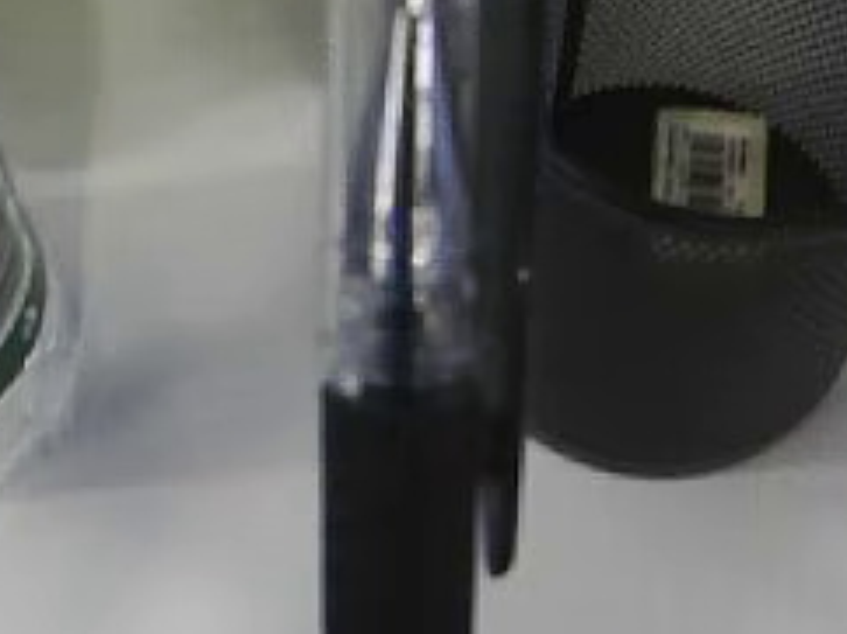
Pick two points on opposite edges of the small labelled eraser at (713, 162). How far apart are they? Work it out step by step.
Real size ≈ 2.2 cm
Opposite edges: (651, 158), (766, 167)
Apparent size = √((766 - 651)² + (167 - 158)²) = 115 px
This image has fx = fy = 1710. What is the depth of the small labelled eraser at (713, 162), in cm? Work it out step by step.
Distance from the camera = focal length × real size / apparent size = 1710 × 2.2 / 115 = 32.7 cm
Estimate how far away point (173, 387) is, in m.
0.331
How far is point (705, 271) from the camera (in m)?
0.240
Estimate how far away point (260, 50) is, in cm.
36.0
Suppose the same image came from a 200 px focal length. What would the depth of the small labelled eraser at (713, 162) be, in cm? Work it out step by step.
Distance from the camera = focal length × real size / apparent size = 200 × 2.2 / 115 = 3.8 cm
